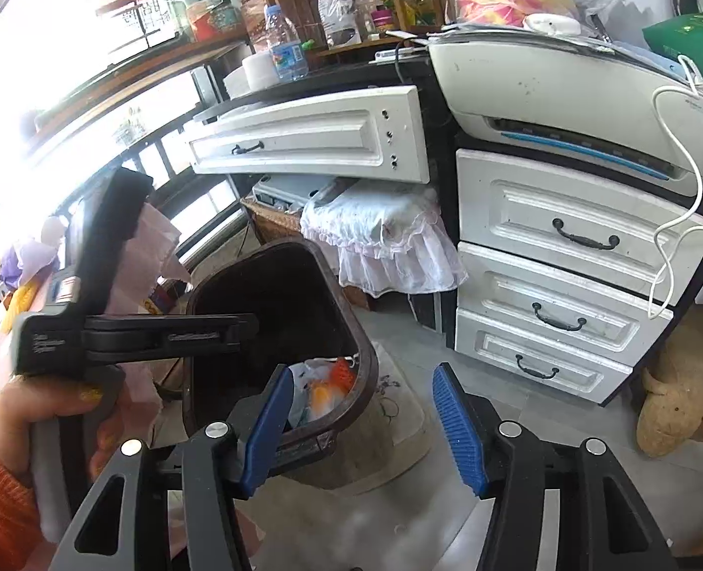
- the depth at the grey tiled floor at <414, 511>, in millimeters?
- ~557 mm
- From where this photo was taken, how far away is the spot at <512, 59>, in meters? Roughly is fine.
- ~0.24 m
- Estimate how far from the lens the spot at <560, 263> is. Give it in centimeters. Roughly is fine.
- ~42 cm
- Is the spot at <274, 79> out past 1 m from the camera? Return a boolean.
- false
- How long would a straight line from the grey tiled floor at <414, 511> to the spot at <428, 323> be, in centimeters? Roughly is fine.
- ~53 cm
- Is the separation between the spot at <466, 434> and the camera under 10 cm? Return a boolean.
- true
